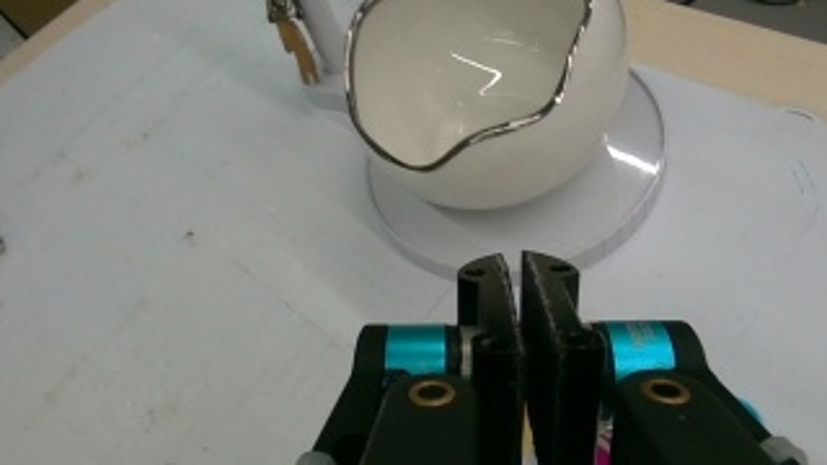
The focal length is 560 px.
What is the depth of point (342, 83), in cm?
37.1
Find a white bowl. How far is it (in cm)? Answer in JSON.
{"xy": [487, 50], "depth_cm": 30.6}
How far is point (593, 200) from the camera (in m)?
0.283
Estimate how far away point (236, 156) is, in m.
0.378
